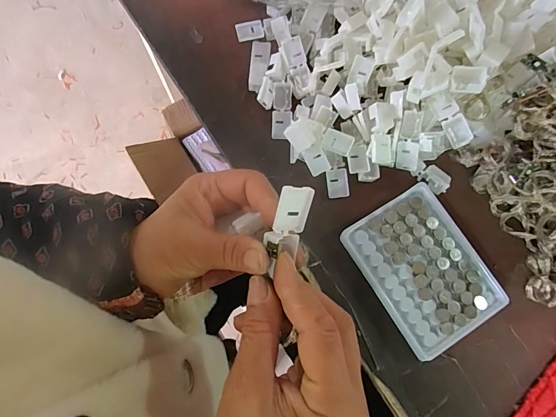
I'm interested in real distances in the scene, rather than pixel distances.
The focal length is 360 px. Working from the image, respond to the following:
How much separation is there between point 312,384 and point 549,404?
0.893 ft

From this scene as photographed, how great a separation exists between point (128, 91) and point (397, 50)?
103.5cm

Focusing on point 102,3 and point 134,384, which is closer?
point 134,384

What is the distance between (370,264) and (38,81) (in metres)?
1.237

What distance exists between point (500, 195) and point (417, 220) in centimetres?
7.0

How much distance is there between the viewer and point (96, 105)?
1.147m

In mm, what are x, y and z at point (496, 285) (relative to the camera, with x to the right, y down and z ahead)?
(197, 70, 330)

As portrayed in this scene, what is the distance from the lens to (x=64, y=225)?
0.254 meters

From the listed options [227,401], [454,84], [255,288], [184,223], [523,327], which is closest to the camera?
[227,401]

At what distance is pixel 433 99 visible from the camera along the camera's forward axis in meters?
0.332

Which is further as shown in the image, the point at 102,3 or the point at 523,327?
the point at 102,3

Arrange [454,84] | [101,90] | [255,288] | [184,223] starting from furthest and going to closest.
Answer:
[101,90]
[454,84]
[184,223]
[255,288]

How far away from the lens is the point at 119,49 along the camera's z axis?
3.905 feet

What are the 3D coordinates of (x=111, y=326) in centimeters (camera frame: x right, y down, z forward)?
(-10.9, 7.7, 23.9)

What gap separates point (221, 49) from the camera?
38.2 centimetres

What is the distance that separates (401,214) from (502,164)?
0.309ft

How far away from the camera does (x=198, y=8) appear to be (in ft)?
1.304

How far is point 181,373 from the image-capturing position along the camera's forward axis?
27.5 cm

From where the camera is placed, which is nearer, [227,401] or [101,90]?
[227,401]

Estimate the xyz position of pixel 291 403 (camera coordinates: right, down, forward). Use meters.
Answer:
(0.007, 0.094, 0.176)

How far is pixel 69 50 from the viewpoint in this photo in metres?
1.173

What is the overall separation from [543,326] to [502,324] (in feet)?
0.121

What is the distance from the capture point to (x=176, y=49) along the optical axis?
1.261 ft
